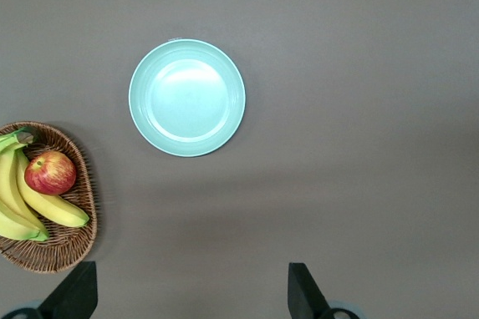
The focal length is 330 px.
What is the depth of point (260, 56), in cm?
56.0
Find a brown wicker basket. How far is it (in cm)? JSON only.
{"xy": [69, 244], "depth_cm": 60.1}
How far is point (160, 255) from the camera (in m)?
0.61
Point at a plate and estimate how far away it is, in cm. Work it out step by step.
Position in the image: (186, 97)
Edges: (187, 39), (187, 156)
Apparent size = 156 - 39 = 117 px
Actual size ≈ 19.8 cm
Distance from the camera = focal length * actual size / apparent size = 330 * 19.8 / 117 = 55.8 cm
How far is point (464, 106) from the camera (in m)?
0.56
